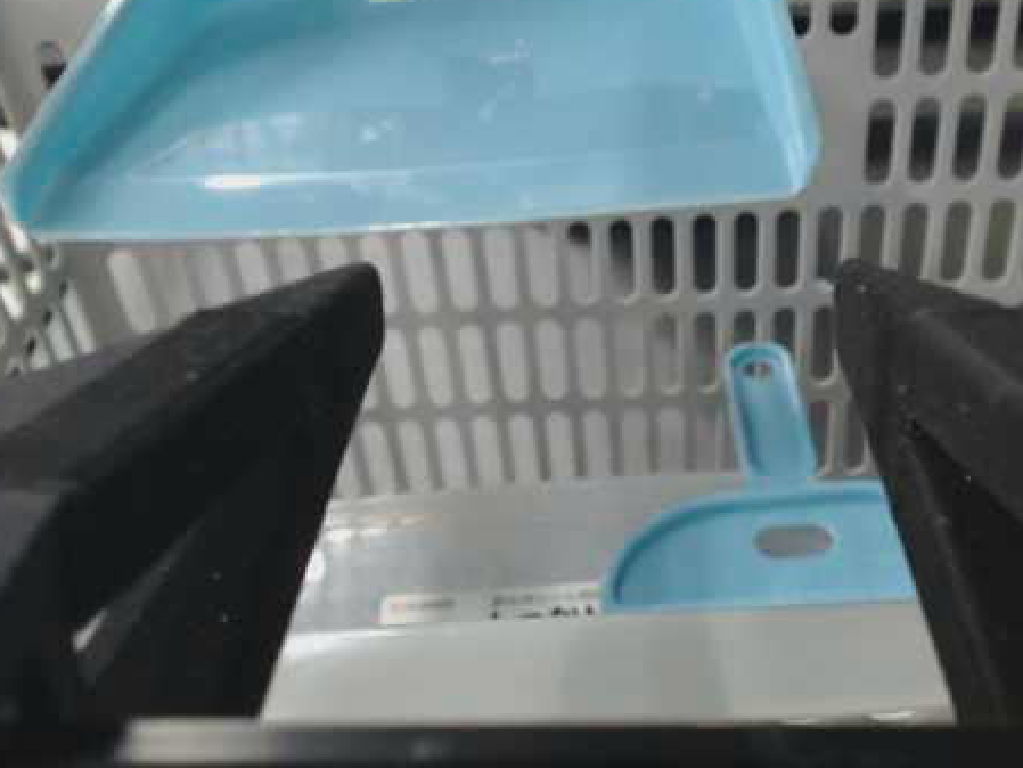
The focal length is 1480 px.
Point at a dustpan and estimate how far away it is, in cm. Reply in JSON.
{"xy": [794, 538], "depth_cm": 44.5}
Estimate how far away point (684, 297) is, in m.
0.527
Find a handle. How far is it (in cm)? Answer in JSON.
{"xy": [766, 415], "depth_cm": 50.2}
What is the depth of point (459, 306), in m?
0.533
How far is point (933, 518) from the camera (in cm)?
13.4
